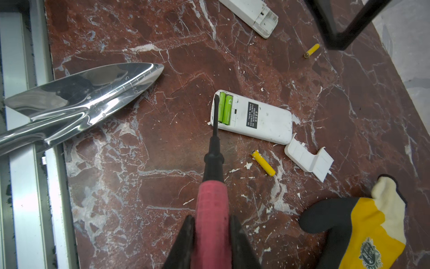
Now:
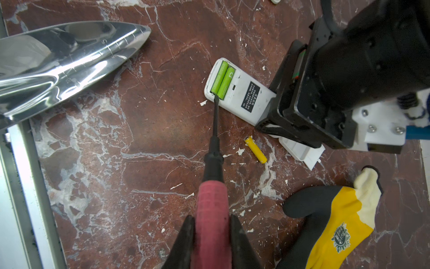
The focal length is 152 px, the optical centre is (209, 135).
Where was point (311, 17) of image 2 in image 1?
[299, 46]
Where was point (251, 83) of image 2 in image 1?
[250, 103]
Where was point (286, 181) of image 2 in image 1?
[298, 194]
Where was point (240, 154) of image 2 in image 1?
[248, 168]
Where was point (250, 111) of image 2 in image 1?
[255, 127]
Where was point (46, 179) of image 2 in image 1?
[71, 197]
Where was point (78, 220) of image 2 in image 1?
[96, 237]
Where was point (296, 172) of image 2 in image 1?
[307, 184]
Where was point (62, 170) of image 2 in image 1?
[86, 188]
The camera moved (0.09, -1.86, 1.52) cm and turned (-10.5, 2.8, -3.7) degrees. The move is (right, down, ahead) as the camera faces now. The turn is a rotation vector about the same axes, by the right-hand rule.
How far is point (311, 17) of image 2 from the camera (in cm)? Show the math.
Match in image 1: (299, 46)
Lens distortion: small, but non-square pixels can throw off triangulation
Depth ~ 27.3 cm
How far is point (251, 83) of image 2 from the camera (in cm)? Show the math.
Match in image 1: (250, 103)
Lens distortion: small
With the camera's turn undone = (250, 103) rotated by (10.5, -2.8, 3.7) degrees = (247, 76)
Parallax in y = 76 - 83 = -7 px, too small to triangulate
Depth ~ 20.7 cm
